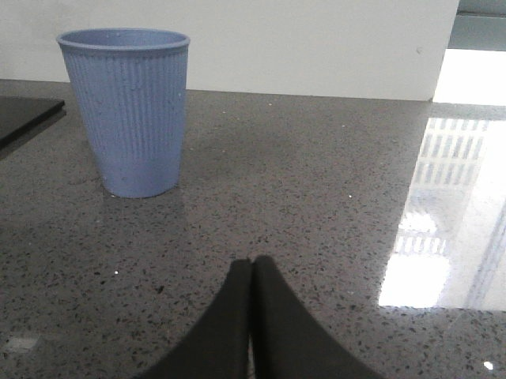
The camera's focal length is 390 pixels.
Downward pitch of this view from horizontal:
30°
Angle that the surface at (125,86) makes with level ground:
84°
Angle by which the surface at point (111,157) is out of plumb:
9°
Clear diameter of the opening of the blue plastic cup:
0.08 m
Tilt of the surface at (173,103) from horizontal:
83°
